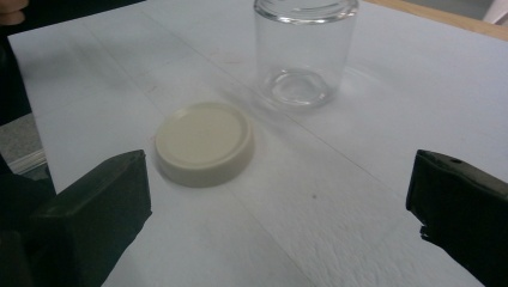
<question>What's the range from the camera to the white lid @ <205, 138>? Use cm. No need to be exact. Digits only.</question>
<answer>21</answer>
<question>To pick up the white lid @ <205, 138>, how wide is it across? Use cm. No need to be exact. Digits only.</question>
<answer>8</answer>
